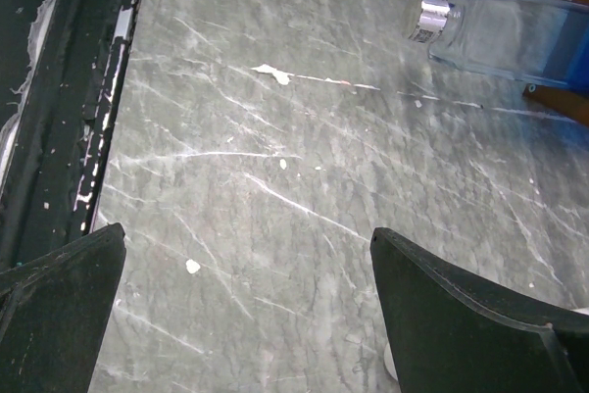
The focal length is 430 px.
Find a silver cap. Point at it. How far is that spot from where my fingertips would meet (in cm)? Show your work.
Where the fingertips would meet: pixel (245, 238), depth ≈ 14.9 cm
Silver cap: pixel (428, 8), depth ≈ 30.8 cm
Forward = object depth - fingertip depth = 30.8 - 14.9 = 15.9 cm
Right of the fingertips ≈ 12.8 cm
Down from the fingertips ≈ -14.7 cm
Distance = √(forward² + right² + down²) = √(15.9² + 12.8² + (-14.7)²) = 25.2 cm
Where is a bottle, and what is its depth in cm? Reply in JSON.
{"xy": [520, 35], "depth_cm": 31.6}
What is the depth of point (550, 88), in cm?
37.5
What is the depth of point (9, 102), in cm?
31.3
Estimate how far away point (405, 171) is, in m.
0.36
